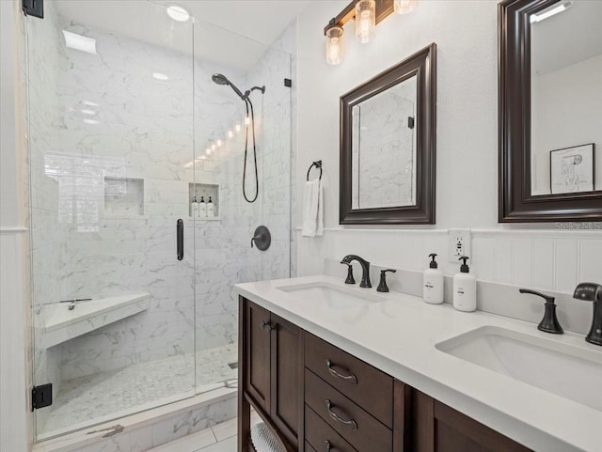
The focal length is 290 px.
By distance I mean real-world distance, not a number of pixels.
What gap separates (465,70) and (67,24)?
101 inches

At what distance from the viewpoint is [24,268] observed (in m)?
1.36

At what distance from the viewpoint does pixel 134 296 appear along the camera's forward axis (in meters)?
2.29

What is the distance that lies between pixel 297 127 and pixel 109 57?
1538 mm

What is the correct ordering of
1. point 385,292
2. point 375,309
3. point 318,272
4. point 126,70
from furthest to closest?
1. point 126,70
2. point 318,272
3. point 385,292
4. point 375,309

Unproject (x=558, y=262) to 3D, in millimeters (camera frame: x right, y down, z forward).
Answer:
(739, 105, 841)

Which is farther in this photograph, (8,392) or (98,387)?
(98,387)

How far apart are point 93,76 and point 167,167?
79 cm

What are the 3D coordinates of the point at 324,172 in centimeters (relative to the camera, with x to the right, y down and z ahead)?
(14, -34, 184)

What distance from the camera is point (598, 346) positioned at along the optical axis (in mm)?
690

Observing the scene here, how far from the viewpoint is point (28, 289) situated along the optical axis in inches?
55.3

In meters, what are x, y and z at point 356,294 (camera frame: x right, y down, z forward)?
(0.25, 0.31, 1.33)

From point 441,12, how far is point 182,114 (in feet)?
6.73

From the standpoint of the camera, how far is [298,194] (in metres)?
2.10

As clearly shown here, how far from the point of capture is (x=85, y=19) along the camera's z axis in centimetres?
206

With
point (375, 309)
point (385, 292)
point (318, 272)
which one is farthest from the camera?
point (318, 272)

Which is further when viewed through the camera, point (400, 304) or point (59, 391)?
point (59, 391)

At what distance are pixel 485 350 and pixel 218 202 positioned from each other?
2242 millimetres

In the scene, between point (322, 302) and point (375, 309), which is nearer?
point (375, 309)

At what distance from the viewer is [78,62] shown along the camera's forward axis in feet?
6.86

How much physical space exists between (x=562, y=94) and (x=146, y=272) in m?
2.61

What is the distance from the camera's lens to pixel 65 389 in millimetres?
1918

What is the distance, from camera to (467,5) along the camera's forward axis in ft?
3.53
